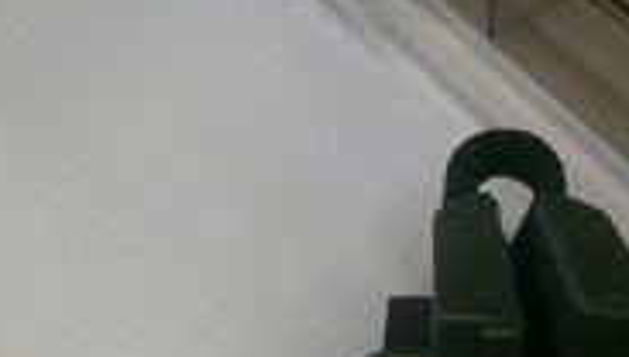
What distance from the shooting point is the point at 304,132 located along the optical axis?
0.481 ft

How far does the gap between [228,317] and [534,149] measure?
58 mm

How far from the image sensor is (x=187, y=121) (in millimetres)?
152

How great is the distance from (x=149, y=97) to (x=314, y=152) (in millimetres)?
37

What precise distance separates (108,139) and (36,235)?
0.90 inches

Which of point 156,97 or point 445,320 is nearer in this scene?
point 445,320

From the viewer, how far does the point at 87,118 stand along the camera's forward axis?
15.6 centimetres

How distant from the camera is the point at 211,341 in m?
0.123

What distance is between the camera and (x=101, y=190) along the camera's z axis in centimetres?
14.5

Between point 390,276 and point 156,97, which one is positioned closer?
point 390,276

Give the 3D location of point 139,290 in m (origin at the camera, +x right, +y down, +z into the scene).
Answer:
(-0.029, 0.019, 0.131)

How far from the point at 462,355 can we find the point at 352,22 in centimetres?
10.8

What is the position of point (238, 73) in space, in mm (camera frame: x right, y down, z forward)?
(-15, -21, 158)

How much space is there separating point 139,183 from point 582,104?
8.3cm

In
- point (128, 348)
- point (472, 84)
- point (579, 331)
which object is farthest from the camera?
point (472, 84)

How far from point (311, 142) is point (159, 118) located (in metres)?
0.031

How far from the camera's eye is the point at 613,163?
0.436 feet

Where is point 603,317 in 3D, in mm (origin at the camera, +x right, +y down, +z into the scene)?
(26, 13, 65)

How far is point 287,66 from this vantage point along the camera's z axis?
157 millimetres

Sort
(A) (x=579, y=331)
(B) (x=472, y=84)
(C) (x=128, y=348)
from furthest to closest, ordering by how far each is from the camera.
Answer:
(B) (x=472, y=84) > (C) (x=128, y=348) > (A) (x=579, y=331)

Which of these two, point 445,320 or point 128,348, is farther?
point 128,348

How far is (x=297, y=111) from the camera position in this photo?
0.150 meters

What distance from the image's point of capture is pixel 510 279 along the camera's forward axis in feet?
0.242
